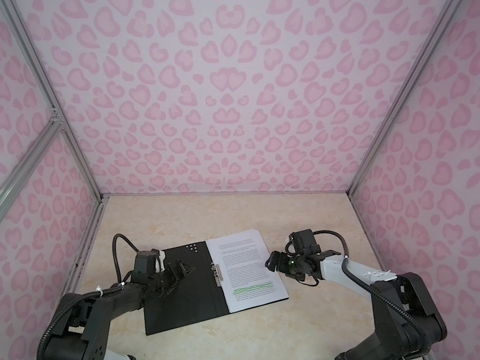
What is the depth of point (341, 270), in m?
0.60
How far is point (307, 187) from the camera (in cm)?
125.4
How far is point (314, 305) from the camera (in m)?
0.89
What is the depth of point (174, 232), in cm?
110.2
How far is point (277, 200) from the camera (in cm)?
121.4
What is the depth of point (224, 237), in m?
1.09
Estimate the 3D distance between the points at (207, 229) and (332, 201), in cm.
59.3
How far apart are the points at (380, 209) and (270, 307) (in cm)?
62.4
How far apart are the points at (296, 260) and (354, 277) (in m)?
0.24
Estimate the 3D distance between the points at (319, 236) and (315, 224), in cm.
6.0
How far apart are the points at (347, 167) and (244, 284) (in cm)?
70.2
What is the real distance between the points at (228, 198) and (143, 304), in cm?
66.9
